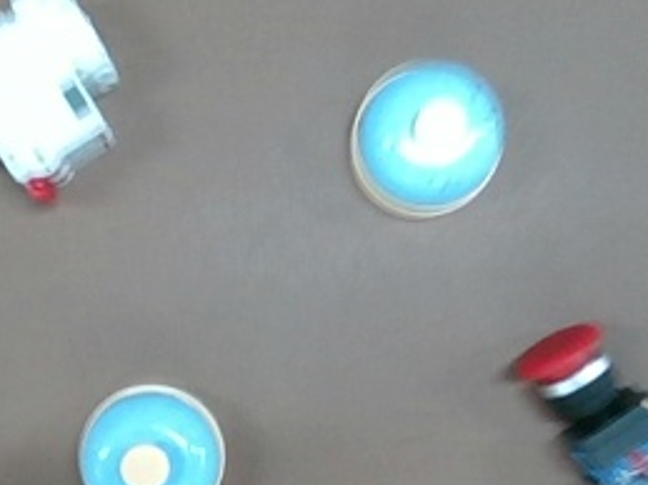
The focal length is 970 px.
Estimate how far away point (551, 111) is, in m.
0.424
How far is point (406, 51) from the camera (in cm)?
42.7
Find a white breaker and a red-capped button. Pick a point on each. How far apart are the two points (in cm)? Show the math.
White breaker: at (8, 93), depth ≈ 39.9 cm
Red-capped button: at (559, 356), depth ≈ 39.8 cm
Difference in the image plane ≈ 25.1 cm
Depth difference = 39.9 - 39.8 = 0.1 cm
Distance = √(difference in the image plane² + depth difference²) = √(25.1² + 0.1²) = 25.1 cm
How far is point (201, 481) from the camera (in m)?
0.417
